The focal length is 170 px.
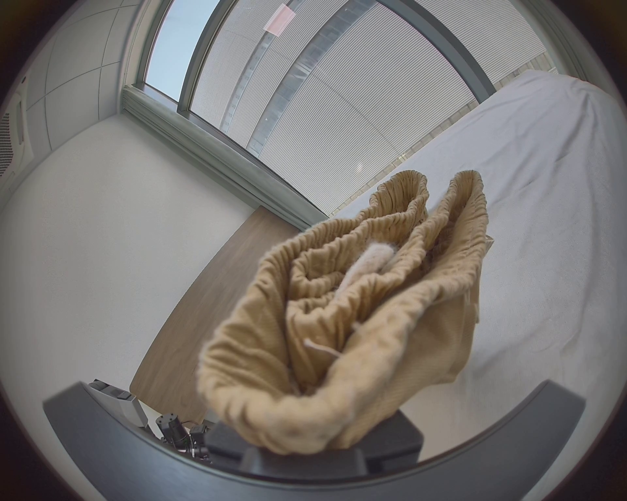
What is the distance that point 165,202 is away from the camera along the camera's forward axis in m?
0.94

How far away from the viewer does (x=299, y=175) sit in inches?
47.95

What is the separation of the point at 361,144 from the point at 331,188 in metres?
0.38

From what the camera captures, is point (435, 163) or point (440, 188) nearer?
point (440, 188)

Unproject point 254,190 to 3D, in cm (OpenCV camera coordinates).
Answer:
(-44.5, -46.2, 121.8)

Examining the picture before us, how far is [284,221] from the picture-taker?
54.94 inches

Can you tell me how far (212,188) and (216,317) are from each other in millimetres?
1032

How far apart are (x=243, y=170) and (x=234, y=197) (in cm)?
30.5

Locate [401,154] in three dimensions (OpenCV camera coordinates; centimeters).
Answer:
(55.5, -60.1, 89.4)

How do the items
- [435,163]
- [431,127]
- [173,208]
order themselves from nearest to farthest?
[435,163]
[431,127]
[173,208]

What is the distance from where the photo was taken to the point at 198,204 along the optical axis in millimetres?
1102

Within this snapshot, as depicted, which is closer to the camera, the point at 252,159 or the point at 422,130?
the point at 422,130

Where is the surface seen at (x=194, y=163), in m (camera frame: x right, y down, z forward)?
(-1.020, -0.753, 1.183)

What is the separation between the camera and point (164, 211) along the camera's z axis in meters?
0.92

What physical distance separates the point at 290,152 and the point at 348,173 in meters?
0.44

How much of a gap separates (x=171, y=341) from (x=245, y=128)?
145.6 cm

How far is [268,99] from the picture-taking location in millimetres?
874

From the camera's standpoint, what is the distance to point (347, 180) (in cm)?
112.9

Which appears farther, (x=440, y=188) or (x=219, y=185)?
(x=219, y=185)

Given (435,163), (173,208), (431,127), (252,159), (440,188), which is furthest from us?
(252,159)

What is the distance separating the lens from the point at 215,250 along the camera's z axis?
1.03m

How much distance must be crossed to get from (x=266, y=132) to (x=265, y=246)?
83.4 centimetres

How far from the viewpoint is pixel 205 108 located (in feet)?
3.19
